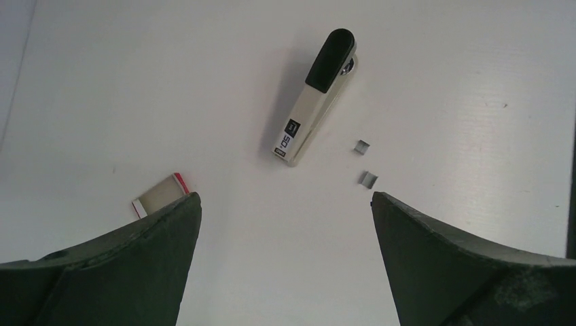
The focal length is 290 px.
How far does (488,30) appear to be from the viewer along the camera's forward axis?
33.1 cm

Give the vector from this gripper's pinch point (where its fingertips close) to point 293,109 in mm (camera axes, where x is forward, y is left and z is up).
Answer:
(155, -6, 75)

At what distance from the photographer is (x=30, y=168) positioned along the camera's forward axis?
15.42 inches

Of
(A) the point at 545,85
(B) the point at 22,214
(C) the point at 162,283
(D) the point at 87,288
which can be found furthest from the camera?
(B) the point at 22,214

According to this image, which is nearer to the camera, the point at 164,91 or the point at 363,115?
the point at 363,115

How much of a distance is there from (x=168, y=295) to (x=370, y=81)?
31.0 cm

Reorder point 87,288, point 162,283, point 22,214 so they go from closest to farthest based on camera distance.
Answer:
point 87,288, point 162,283, point 22,214

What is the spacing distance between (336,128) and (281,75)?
9.4 centimetres

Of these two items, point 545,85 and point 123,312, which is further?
point 545,85

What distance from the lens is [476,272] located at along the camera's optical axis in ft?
0.221

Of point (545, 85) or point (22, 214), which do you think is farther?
point (22, 214)

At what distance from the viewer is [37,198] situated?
1.265 ft

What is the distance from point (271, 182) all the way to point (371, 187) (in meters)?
0.115

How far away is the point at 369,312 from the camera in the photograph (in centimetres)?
31.8

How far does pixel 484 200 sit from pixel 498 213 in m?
0.019

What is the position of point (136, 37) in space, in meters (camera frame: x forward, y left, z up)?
(0.391, 0.207, 0.173)

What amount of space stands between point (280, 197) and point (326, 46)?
0.171m

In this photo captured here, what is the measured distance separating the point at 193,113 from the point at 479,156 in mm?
338

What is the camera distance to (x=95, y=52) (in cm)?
39.8

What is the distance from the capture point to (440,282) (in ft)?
0.273

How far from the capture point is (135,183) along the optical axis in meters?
0.369

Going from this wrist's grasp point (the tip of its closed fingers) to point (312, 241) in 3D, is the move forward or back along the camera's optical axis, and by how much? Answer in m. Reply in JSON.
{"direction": "forward", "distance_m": 0.184}

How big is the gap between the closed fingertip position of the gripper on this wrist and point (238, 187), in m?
0.211

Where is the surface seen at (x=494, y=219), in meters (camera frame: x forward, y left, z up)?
(0.311, -0.219, -0.057)

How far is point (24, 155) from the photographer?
39.5 cm

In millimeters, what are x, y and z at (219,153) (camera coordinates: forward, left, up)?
(359, 87, 14)

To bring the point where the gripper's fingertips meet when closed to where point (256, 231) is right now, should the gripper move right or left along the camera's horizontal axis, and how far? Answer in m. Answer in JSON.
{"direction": "left", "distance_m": 0.038}
